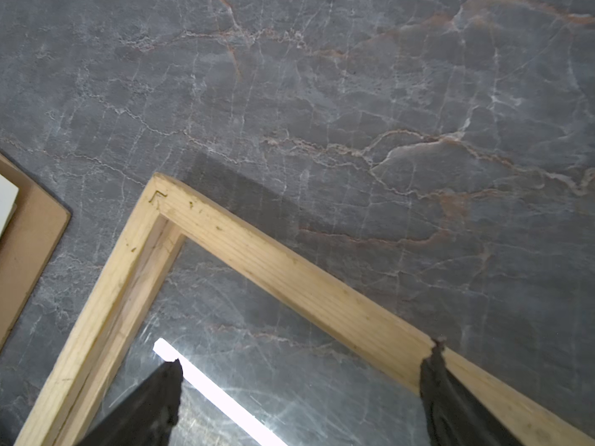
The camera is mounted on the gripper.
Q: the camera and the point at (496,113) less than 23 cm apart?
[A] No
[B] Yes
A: [B] Yes
